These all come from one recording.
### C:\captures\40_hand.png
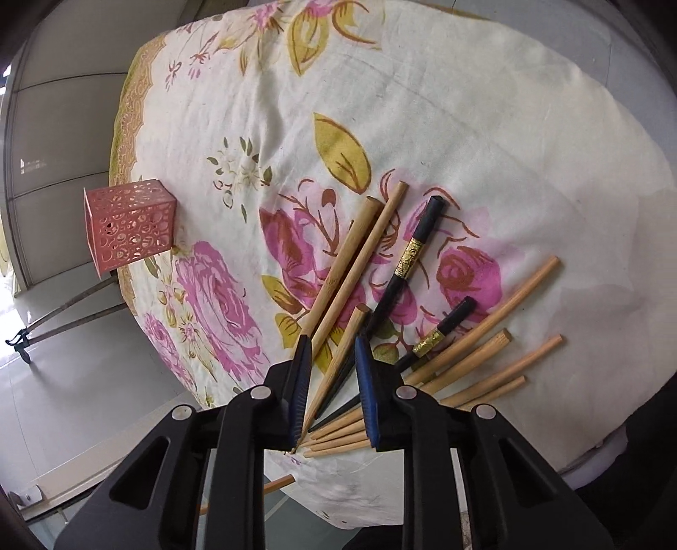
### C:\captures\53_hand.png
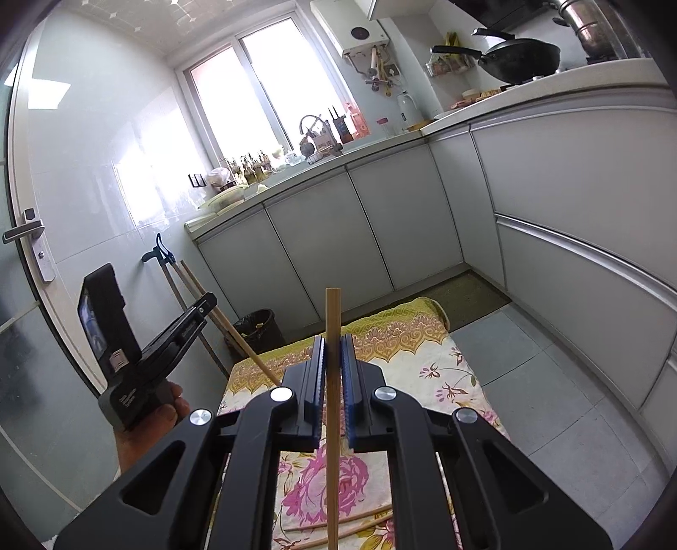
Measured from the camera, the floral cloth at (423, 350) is 52 centimeters away.
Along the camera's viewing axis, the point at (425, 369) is 48 centimeters out.
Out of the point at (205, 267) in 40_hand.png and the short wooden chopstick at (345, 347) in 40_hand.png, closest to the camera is the short wooden chopstick at (345, 347) in 40_hand.png.
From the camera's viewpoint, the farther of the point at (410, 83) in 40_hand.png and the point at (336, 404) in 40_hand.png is the point at (336, 404) in 40_hand.png.
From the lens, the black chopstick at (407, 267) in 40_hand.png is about 12 centimeters away.
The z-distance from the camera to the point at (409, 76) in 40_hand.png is 9 centimeters.
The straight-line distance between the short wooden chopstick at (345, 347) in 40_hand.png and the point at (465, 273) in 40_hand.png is 8 centimeters.
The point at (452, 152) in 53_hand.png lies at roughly 85 centimeters from the camera.
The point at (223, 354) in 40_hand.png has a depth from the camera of 27 centimeters.
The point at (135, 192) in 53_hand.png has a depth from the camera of 79 centimeters.
